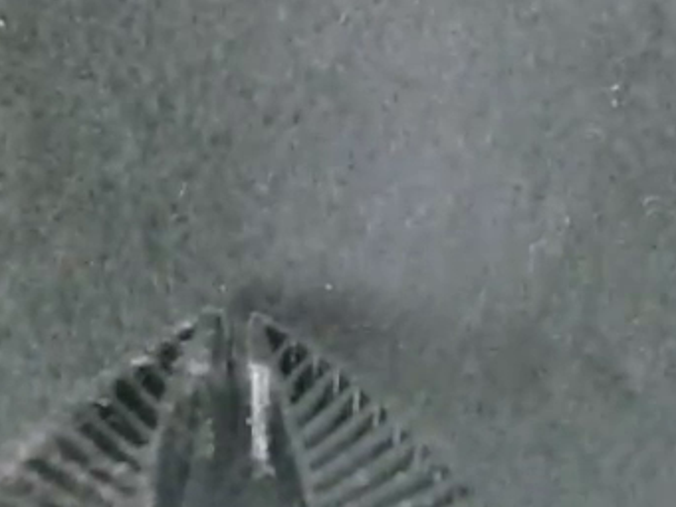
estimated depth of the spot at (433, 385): 0.150 m
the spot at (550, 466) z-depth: 0.158 m
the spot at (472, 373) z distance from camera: 0.152 m
